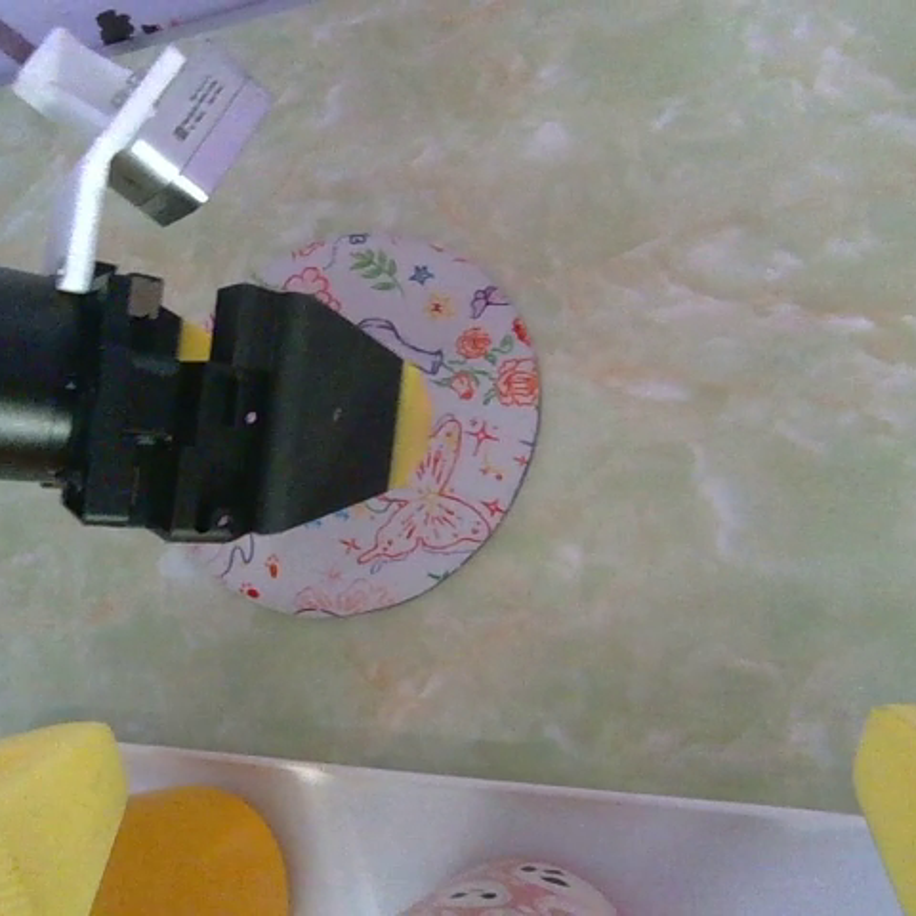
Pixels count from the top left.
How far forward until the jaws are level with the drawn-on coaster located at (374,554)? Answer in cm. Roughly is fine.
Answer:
About 18cm.
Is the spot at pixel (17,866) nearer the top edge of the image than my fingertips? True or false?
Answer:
False.
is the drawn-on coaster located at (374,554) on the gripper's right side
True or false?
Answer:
False.
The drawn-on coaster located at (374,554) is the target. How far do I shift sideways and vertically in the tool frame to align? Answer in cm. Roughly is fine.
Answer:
Left: 4cm, down: 9cm.
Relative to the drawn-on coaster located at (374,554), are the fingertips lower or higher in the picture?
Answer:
Lower.
